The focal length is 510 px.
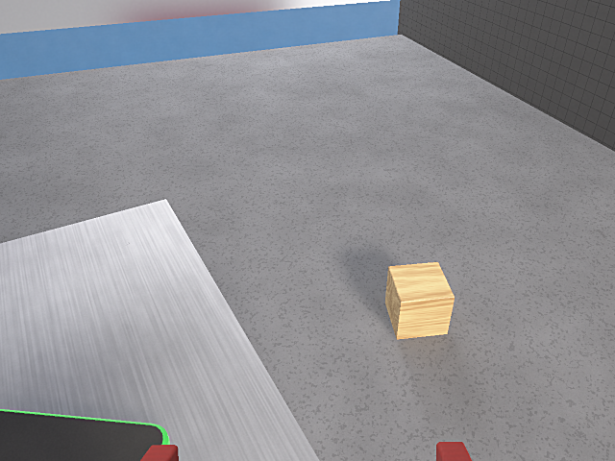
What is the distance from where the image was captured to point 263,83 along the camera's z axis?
61.6cm

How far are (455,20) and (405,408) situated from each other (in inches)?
21.83

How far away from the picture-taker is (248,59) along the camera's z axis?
27.08 inches

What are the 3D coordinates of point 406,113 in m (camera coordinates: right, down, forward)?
(0.107, -0.126, 0.539)

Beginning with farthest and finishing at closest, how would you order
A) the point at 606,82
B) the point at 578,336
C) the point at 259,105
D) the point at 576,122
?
the point at 259,105 → the point at 576,122 → the point at 606,82 → the point at 578,336

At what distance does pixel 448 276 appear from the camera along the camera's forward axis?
33.0 cm

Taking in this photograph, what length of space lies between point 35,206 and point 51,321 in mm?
138

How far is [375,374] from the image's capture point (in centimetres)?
26.9

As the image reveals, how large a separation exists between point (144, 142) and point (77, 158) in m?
0.060

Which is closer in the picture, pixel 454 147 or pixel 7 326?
pixel 7 326

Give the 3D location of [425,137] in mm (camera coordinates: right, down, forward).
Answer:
(116, -91, 493)

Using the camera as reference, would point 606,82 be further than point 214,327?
Yes

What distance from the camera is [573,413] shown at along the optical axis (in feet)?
0.805

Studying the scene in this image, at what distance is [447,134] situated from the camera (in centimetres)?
49.7

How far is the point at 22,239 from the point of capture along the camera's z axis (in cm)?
37.2

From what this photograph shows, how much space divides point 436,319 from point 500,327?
1.70 inches

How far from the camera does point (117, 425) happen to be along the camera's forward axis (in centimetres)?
24.0

